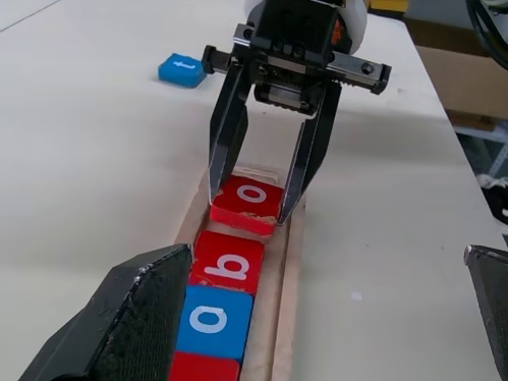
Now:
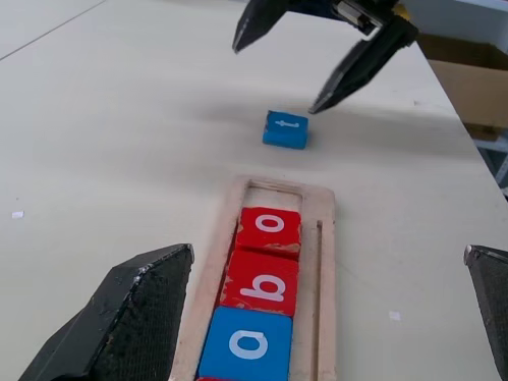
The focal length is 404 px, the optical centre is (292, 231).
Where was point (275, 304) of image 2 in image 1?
[237, 282]
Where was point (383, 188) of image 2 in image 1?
[357, 174]
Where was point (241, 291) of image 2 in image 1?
[205, 270]
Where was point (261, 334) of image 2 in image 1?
[221, 310]
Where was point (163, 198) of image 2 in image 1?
[137, 180]
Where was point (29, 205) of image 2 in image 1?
[4, 185]
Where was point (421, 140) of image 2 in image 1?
[401, 127]
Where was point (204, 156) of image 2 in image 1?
[180, 140]
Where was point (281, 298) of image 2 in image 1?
[244, 277]
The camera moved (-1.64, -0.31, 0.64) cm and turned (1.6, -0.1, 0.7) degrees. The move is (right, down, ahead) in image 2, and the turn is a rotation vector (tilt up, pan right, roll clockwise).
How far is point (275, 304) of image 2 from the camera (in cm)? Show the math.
Match in image 1: (237, 282)
Lens distortion: small
With the camera's turn undone = (237, 282) rotated by (-1.6, 0.1, -0.7) degrees = (238, 294)
Disparity in x = 238 - 275 = -37 px
Pixels from centre = 238 - 292 = -54 px
Depth = (focal length · move right - pixels from centre · move ahead) / disparity = (404 · (-1.64) - (-54) · 0.64) / (-37) = (-662.56 - (-34.56)) / (-37) = -628 / (-37) = 17.0 cm
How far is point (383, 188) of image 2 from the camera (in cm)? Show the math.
Match in image 1: (357, 174)
Lens distortion: small
With the camera's turn undone = (357, 174) rotated by (-1.6, 0.1, -0.7) degrees = (357, 185)
Disparity in x = 357 - 383 = -26 px
Pixels from centre = 357 - 292 = 65 px
Depth = (focal length · move right - pixels from centre · move ahead) / disparity = (404 · (-1.64) - 65 · 0.64) / (-26) = (-662.56 - 41.6) / (-26) = -704.16 / (-26) = 27.1 cm
